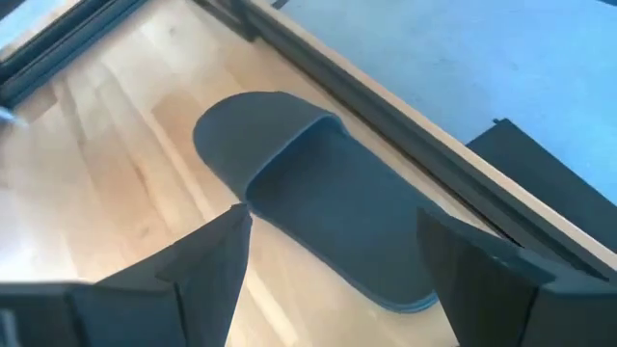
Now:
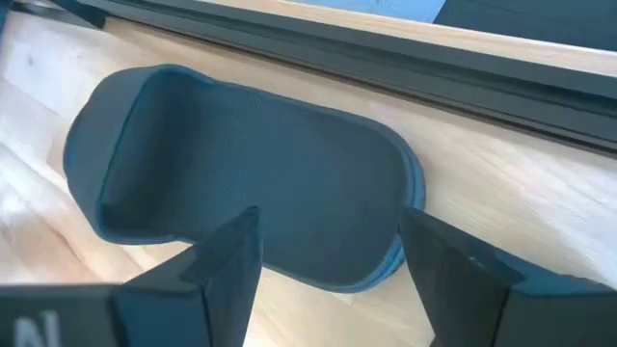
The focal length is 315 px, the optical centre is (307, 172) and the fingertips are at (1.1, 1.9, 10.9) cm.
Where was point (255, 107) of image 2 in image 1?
[366, 163]
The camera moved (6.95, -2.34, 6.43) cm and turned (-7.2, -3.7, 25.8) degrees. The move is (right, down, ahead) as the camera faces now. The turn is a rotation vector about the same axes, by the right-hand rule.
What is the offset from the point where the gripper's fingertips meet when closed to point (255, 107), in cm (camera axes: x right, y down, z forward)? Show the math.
Same point in image 1: (366, 163)
Lens distortion: small
Without the rotation = (366, 163) rotated by (7.2, 3.7, -25.8) degrees = (369, 94)
Parallax in x = 369 - 255 = 114 px
Pixels from centre = 369 - 307 = 62 px
Depth = (focal length * move right - pixels from centre * move ahead) / parallax = (315 * 6.95 - 62 * 6.43) / 114 = (2189.25 - 398.66) / 114 = 1790.59 / 114 = 15.7 cm
Right of the camera = (x - centre x) * depth / focal length = (255 - 307) * 15.7 / 315 = -2.6 cm
Down from the camera = (y - centre y) * depth / focal length = (107 - 172) * 15.7 / 315 = -3.2 cm
Offset = (right, down, depth) - fingertips = (-2.6, -3.2, 15.7) - (1.1, 1.9, 10.9) = (-3.7, -5.1, 4.8) cm
If I closed now, would that point be between the fingertips? no
